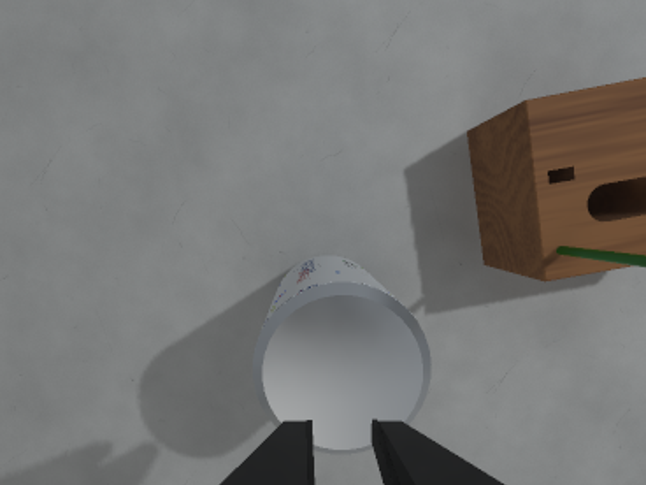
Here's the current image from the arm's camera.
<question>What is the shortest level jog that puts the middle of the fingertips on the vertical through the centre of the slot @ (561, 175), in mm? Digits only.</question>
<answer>127</answer>
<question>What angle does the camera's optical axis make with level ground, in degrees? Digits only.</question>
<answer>86</answer>
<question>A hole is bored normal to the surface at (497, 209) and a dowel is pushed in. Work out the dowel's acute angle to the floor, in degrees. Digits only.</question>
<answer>0</answer>
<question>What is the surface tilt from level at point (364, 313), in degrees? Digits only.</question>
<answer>0</answer>
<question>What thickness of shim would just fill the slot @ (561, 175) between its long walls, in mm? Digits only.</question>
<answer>6</answer>
